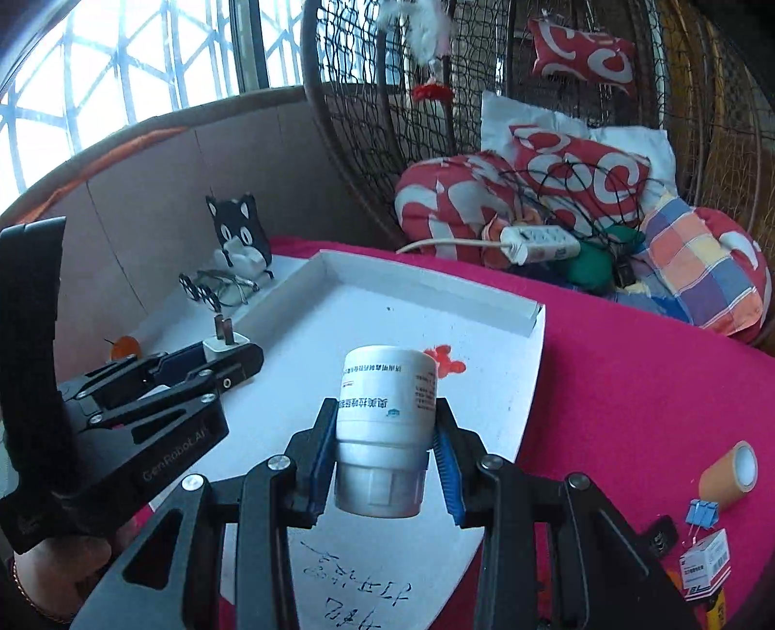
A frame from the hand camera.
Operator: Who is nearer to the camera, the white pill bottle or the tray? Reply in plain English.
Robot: the white pill bottle
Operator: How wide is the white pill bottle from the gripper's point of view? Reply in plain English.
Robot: Close to 1.3 in.
